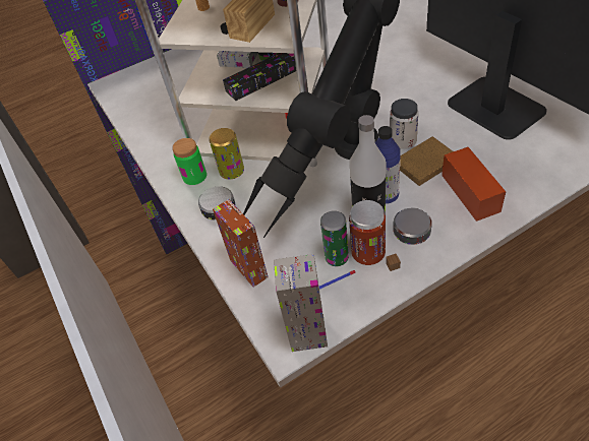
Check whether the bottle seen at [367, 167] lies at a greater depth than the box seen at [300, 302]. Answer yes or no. Yes.
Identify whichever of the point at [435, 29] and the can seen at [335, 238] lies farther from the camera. The point at [435, 29].
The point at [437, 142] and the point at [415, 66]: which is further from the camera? The point at [415, 66].
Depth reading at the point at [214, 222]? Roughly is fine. 1.4 meters.
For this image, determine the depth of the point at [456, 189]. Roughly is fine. 1.3 meters.
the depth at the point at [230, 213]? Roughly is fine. 1.2 meters.
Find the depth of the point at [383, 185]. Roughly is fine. 1.2 meters.
